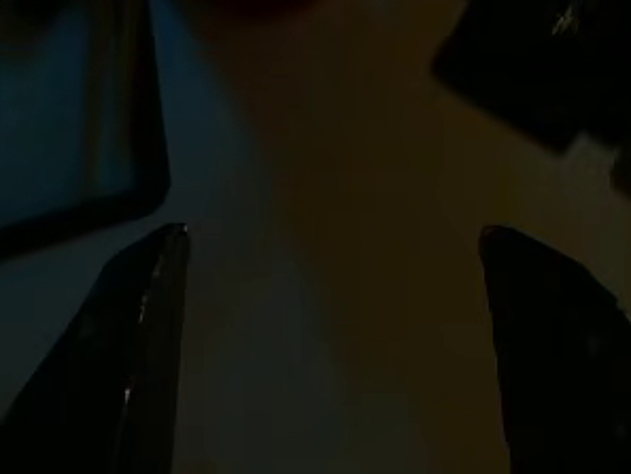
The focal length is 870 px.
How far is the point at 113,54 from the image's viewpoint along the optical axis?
6.63 inches

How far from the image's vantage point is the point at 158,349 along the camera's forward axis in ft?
0.297

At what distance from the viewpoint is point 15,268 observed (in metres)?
0.175

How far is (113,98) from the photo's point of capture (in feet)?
0.566

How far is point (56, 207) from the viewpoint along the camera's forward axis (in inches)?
6.90

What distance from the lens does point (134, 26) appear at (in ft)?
0.551

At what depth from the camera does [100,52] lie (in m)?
0.167

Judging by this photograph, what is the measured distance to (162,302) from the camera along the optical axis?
93 mm

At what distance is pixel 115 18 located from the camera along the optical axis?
0.542 feet
